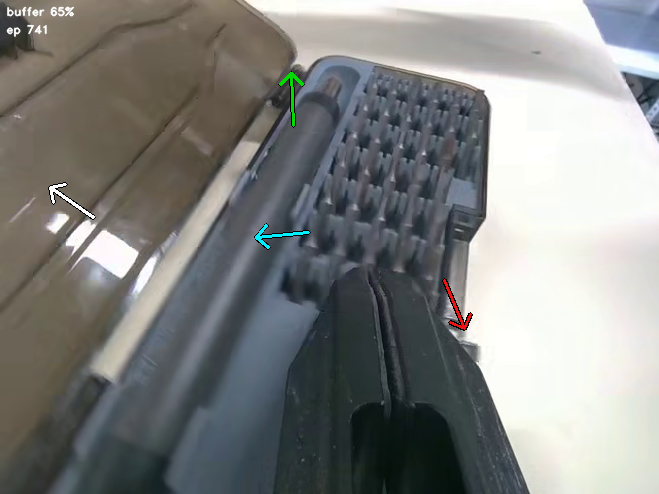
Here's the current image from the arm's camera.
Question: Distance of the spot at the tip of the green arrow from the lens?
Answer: Roughly 171 mm from the viewpoint.

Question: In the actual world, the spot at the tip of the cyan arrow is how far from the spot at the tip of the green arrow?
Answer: 91 mm

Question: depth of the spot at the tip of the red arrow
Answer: 112 mm.

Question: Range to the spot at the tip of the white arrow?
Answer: 109 mm, roughly.

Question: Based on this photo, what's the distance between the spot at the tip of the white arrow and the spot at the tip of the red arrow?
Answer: Around 120 mm.

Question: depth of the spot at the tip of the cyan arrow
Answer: Maybe 114 mm.

